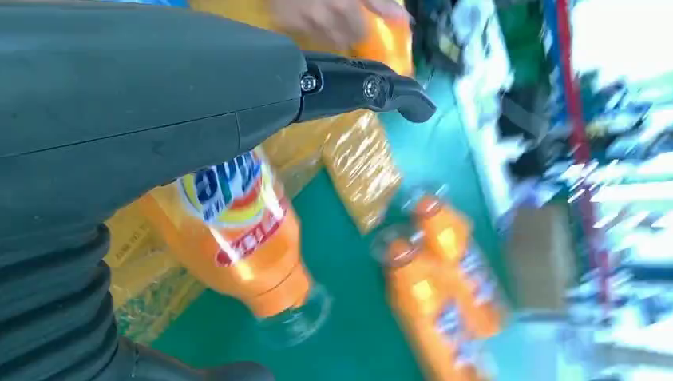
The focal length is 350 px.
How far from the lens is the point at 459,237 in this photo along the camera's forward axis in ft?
1.609

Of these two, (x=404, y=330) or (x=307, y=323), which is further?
(x=404, y=330)

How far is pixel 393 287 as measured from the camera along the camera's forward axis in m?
0.437

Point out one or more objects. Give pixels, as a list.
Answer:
- bottle (239,239)

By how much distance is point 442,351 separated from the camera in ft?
1.451

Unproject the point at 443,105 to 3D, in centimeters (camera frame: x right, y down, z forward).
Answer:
(20.0, -16.0, 64.8)

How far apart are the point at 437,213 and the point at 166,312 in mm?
359

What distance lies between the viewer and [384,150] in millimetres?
448

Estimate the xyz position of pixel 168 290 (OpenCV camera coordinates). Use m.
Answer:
(-0.112, 0.067, 0.229)

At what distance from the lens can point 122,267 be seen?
207 millimetres

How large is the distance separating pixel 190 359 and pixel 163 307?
4.9cm

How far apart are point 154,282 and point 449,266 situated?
0.379 m

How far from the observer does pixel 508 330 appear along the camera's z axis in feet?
2.740

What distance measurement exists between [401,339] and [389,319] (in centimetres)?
4.3

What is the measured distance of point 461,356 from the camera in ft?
1.522

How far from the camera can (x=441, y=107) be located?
0.638 meters
